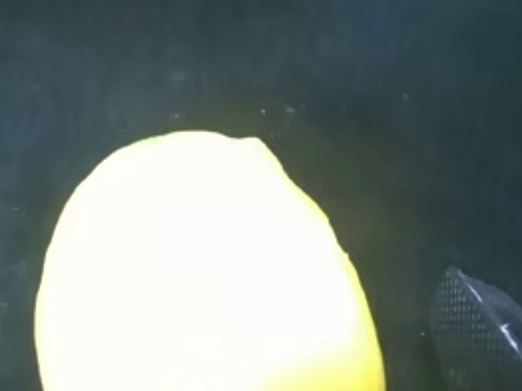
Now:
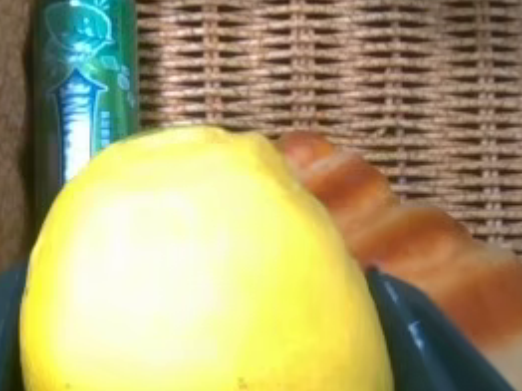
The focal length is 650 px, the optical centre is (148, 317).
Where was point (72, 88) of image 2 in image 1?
out of view
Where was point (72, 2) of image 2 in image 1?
out of view
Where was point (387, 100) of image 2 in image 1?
out of view
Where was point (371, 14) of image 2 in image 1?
out of view
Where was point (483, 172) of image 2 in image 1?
out of view
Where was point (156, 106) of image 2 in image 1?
out of view
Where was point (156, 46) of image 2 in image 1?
out of view
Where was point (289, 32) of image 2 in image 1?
out of view
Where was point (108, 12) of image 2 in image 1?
out of view
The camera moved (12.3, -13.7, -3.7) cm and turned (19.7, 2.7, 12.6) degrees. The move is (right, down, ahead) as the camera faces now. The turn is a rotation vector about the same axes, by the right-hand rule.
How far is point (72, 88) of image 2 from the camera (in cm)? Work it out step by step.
Match in image 1: out of view, so can't triangulate
Depth by eye ≈ 19.1 cm
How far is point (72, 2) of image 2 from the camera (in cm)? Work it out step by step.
Match in image 1: out of view, so can't triangulate
Depth by eye ≈ 19.4 cm
